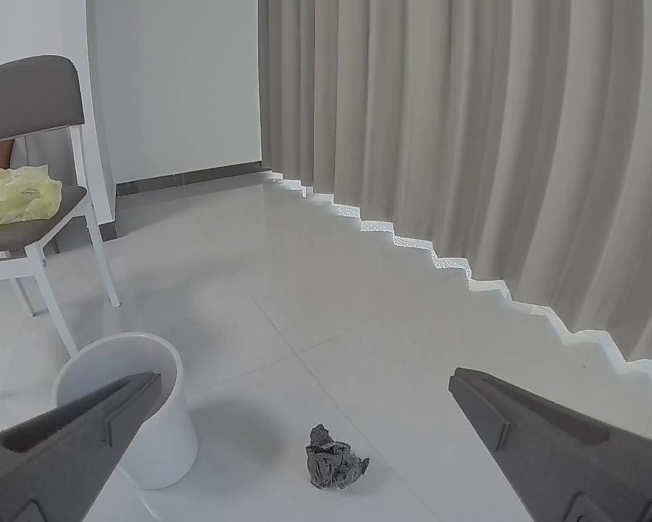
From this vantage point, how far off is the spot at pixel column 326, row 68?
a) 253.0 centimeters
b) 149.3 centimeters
b
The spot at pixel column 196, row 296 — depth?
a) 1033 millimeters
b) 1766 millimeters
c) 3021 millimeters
a
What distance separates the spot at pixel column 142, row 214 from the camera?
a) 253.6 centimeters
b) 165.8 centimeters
b
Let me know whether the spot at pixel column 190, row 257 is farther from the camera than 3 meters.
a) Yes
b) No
b
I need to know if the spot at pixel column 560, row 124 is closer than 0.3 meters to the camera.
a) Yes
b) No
b
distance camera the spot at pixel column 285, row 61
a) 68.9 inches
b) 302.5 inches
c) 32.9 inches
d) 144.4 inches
a
